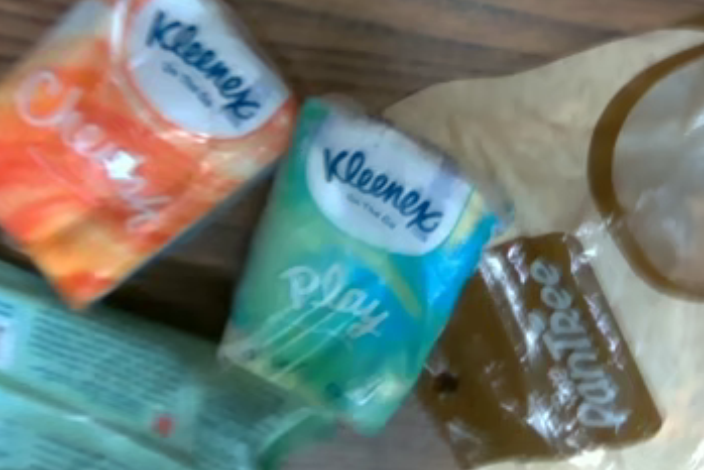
Q1. Which way in the image should the teal packet near (374, 232) be dragged so it ends up nearer the orange Kleenex packet near (138, 120), left or right?
a. left
b. right
A1. a. left

Q2. If the orange Kleenex packet near (138, 120) slides left in the image, does the sideways gap between it and the teal packet near (374, 232) get smaller?
a. yes
b. no
A2. b. no

Q3. If paint floods the photo upward from the bottom, does the orange Kleenex packet near (138, 120) stay clear of it longer than the teal packet near (374, 232)?
a. yes
b. no
A3. a. yes

